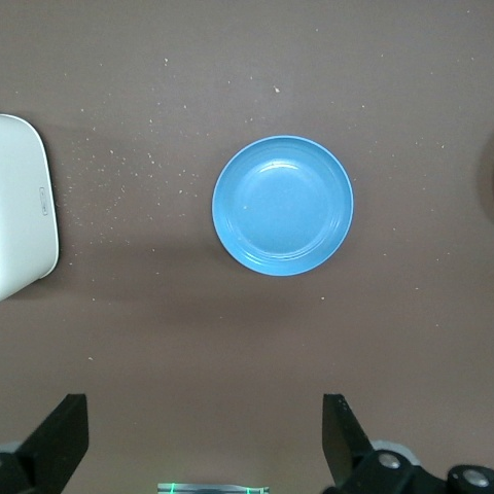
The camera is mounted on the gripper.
After flipping this image so left swaps with right, is the white toaster on the right or left? right
Is a rightward sweep from the image centre the one that risks meeting the white toaster? no
